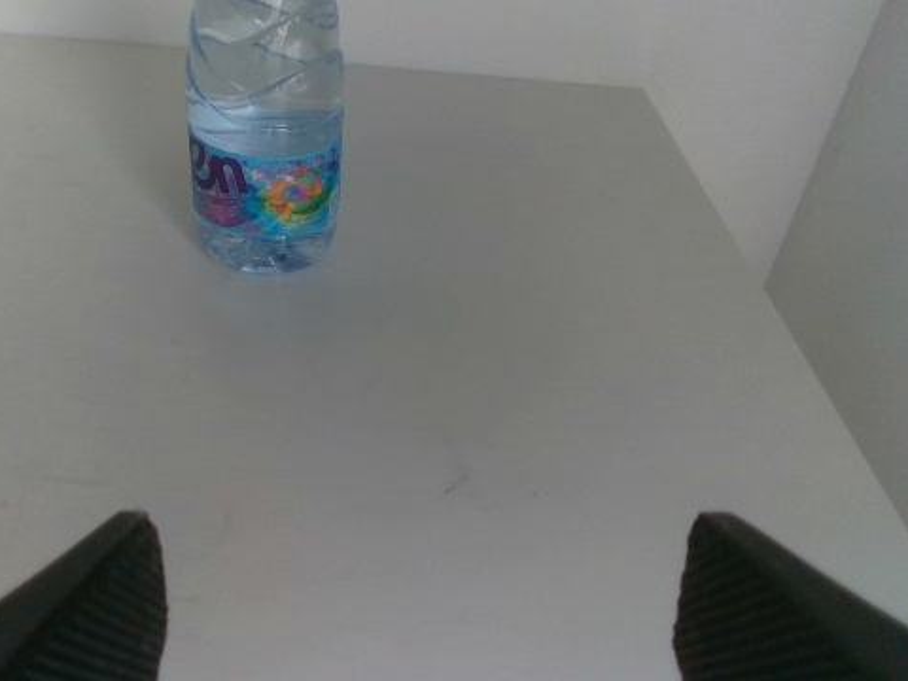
### What is the current distance between the fingertips and the bottle @ column 265, row 59? I need it in cm. Roughly is fine.
about 25 cm

